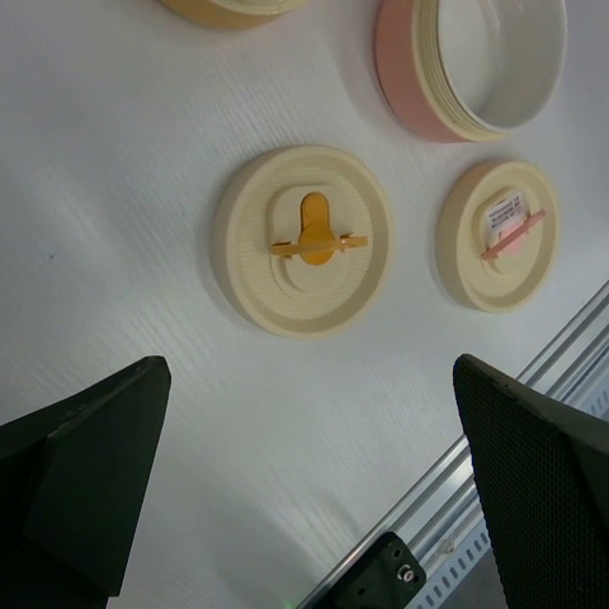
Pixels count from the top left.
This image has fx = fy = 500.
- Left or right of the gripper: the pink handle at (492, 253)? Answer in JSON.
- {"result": "right"}
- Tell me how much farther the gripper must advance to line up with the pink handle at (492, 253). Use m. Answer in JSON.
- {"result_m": 0.181}
